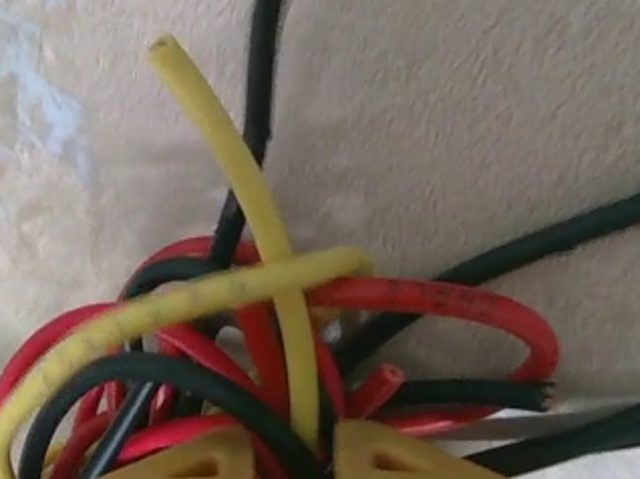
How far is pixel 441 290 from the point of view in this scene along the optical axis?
0.295ft

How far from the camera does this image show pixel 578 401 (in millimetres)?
99

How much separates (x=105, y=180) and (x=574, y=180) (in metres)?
0.066

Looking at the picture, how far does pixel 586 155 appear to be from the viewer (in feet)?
0.279

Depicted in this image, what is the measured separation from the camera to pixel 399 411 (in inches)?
4.13

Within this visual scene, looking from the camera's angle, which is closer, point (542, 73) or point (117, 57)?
point (542, 73)

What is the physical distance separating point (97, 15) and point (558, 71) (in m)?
0.060

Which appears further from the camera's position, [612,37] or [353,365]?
[353,365]

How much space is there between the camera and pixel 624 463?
0.329 feet

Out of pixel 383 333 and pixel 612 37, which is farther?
pixel 383 333

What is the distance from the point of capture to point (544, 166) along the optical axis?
0.088 m

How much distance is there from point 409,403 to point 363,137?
0.114ft

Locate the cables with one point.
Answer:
[260, 333]

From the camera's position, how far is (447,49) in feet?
0.282

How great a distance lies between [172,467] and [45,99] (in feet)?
0.195

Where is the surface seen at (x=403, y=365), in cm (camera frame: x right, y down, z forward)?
(1.1, 1.7, 10.8)

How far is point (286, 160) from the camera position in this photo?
10.1 cm

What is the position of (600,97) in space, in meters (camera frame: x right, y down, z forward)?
(0.029, -0.015, 0.082)
